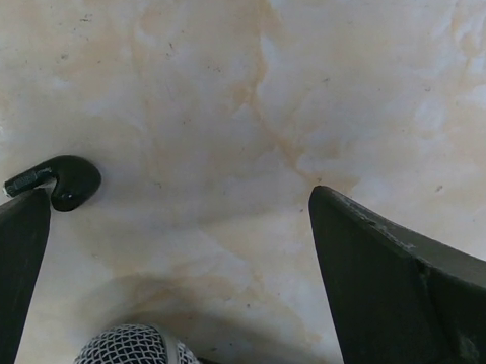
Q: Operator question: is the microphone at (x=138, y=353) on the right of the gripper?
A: no
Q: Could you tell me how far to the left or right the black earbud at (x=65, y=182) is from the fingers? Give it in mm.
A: left 37
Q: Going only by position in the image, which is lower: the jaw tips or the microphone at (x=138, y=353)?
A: the microphone at (x=138, y=353)
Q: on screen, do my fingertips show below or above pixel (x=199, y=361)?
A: above
